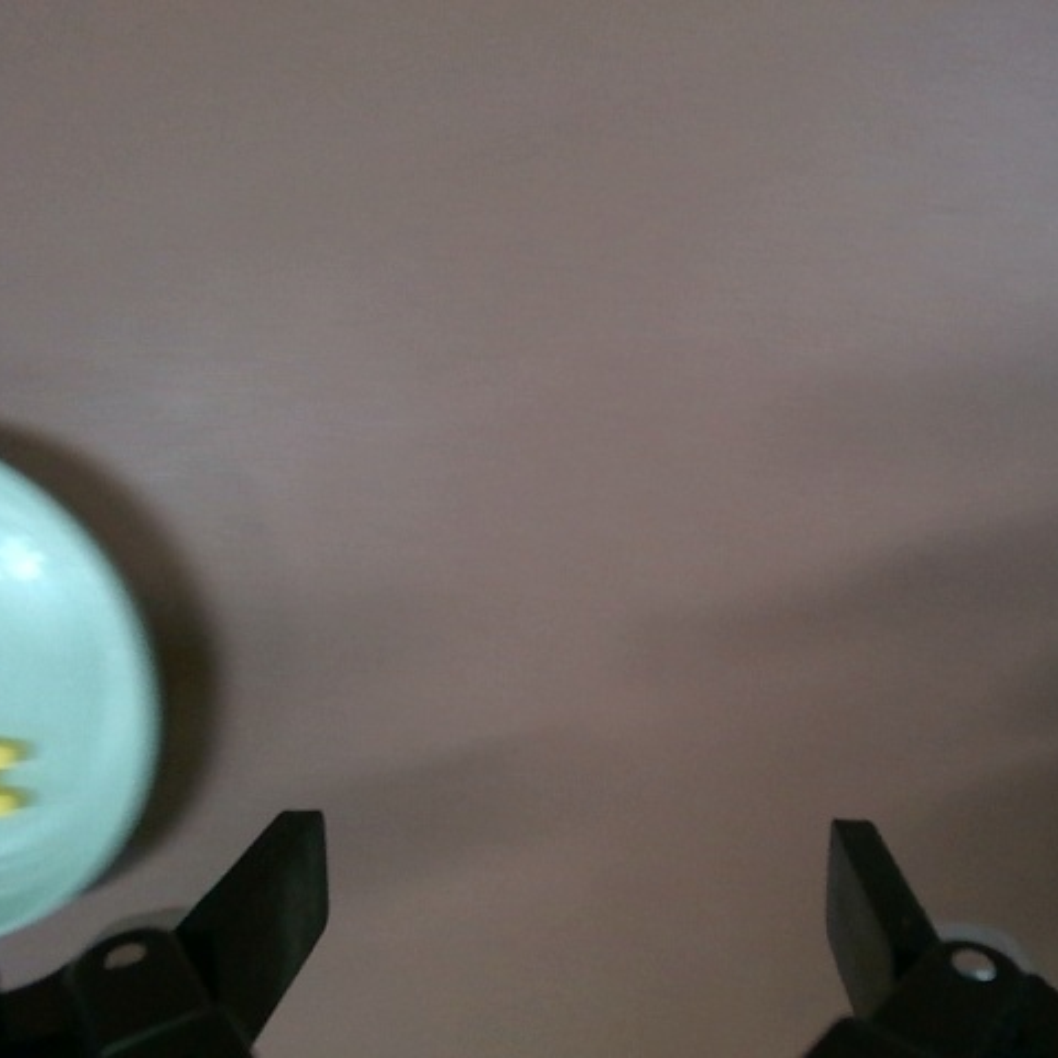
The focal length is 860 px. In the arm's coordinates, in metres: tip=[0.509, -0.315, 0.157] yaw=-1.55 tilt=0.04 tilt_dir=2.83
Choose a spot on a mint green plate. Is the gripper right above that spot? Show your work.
Mint green plate: pixel (36, 651)
Spot straight below the gripper: (611, 647)
Offset right in the image ≈ -0.220 m
Offset up in the image ≈ 0.004 m
Image right, in the arm's axes = (cos(yaw), sin(yaw)) = (cos(-1.55), sin(-1.55)) = (0.021, -1.000)
Image up, in the arm's axes = (-sin(yaw), cos(yaw)) = (1.000, 0.021)
Move = offset right × image right + offset up × image up = -0.220 × (0.021, -1.000) + 0.004 × (1.000, 0.021) = (-0.001, 0.220) m
Target = tip + move = (0.509, -0.315) + (-0.001, 0.220) = (0.508, -0.095) m
Length of the move = √((-0.001)² + 0.220²) = 0.220 m
Lined up (within 0.02 m)? 0.220 ≥ 0.02, so no
